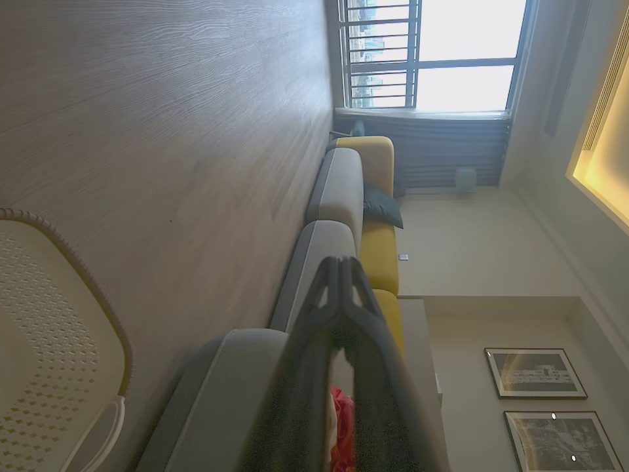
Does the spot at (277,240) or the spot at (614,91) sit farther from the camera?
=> The spot at (614,91) lies farther out.
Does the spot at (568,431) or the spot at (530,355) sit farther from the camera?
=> The spot at (530,355) lies farther out.
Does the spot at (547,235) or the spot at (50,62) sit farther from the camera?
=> The spot at (547,235) lies farther out.
